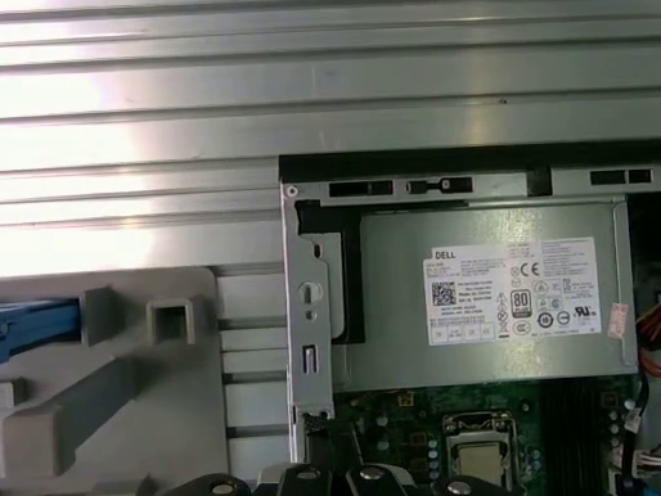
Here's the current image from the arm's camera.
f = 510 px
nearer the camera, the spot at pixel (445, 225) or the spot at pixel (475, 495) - the spot at pixel (475, 495)
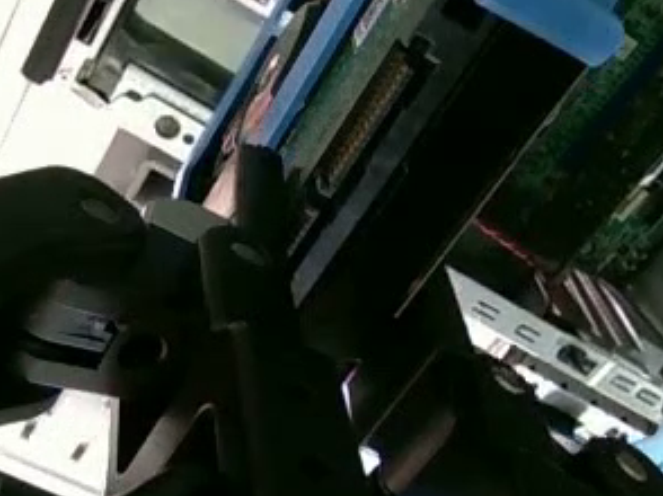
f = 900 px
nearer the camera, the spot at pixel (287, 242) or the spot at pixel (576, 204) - the spot at pixel (287, 242)
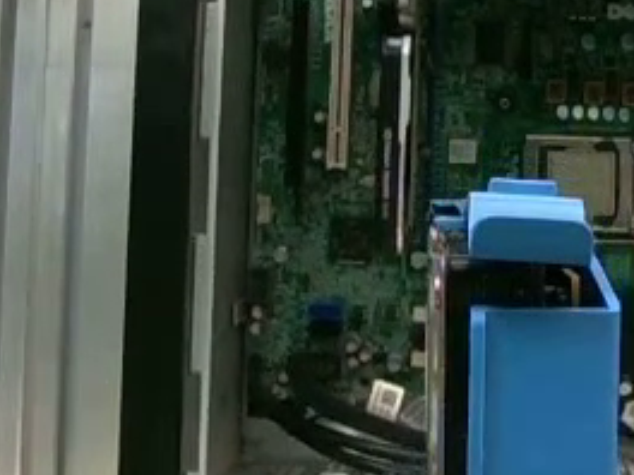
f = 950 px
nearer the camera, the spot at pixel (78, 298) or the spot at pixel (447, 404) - the spot at pixel (447, 404)
